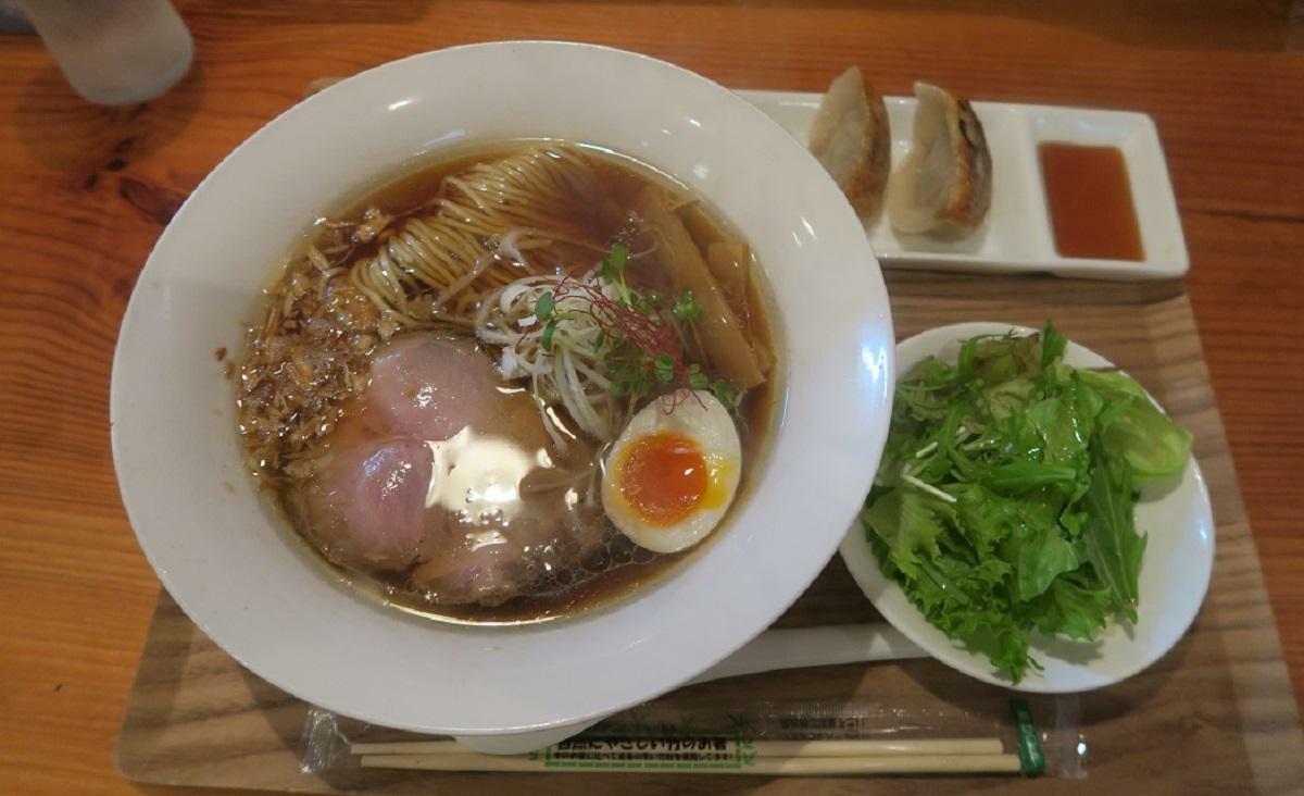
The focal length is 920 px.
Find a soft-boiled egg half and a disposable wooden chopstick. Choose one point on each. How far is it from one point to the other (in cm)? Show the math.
Soft-boiled egg half: at (673, 471), depth ≈ 27.5 cm
Disposable wooden chopstick: at (719, 768), depth ≈ 28.1 cm
Offset across the image ≈ 9.2 cm
Depth offset = 28.1 - 27.5 = 0.6 cm
Distance = √(offset across the image² + depth offset²) = √(9.2² + 0.6²) = 9.2 cm
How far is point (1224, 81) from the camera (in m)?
0.419
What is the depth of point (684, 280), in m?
0.302
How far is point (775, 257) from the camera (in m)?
0.278
